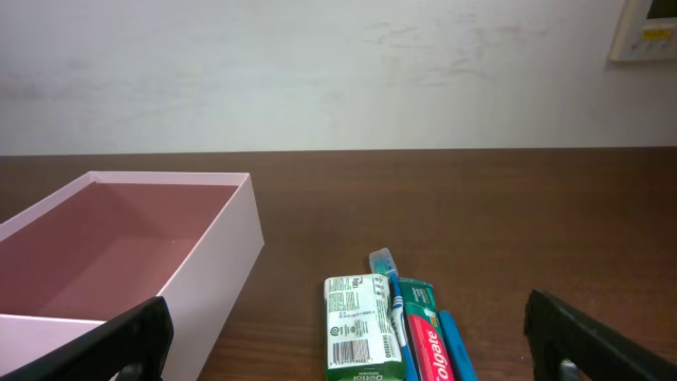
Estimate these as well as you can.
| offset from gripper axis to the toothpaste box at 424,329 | 7 centimeters to the right and 14 centimeters down. |
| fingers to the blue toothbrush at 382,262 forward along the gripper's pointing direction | 21 centimeters. |
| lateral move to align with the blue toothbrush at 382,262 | 5 centimeters to the right. |
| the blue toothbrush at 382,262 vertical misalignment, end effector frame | 14 centimeters down. |
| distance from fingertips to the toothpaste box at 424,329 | 20 centimeters. |
